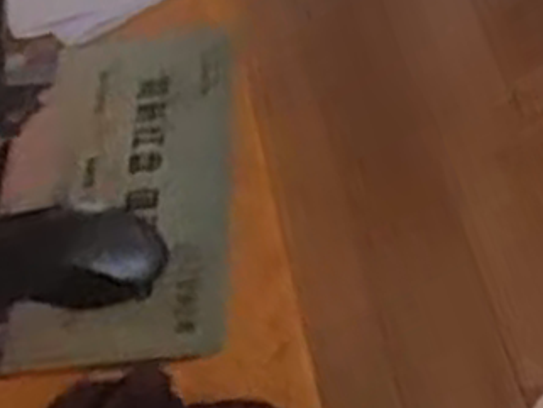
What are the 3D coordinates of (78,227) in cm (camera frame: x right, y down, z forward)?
(-11.3, 1.4, 78.2)

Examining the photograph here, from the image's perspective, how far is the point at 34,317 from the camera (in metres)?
0.767

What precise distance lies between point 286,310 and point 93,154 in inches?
7.34

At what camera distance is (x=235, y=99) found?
89.7 cm

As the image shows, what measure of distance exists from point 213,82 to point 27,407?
28.6 centimetres

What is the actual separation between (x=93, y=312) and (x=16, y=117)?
212mm

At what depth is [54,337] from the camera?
75.3 cm

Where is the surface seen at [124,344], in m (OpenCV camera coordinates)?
(-0.082, 0.079, 0.747)

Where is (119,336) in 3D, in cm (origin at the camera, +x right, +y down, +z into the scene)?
(-8.6, 7.5, 75.1)

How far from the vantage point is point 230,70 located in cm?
90.3

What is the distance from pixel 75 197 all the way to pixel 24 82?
117mm

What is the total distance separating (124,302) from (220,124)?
0.169 metres

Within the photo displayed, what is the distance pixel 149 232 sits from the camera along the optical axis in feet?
2.620

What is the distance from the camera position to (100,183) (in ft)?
2.811

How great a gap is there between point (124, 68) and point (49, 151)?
100mm

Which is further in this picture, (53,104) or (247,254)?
(53,104)

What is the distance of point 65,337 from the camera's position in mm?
752

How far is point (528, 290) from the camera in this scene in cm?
206.1

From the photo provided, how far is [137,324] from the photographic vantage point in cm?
75.6
